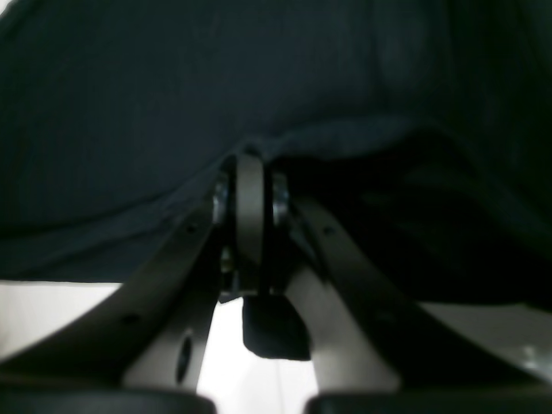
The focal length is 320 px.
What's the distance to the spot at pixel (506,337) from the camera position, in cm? About 14.2cm.
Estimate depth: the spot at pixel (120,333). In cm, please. Looks like 5.3cm.
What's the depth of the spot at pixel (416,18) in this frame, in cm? Around 15.2cm.
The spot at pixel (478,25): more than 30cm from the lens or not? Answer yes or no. No.
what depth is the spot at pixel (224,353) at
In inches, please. The depth is 9.6in.
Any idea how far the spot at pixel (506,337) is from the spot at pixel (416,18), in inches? Close to 5.9in.
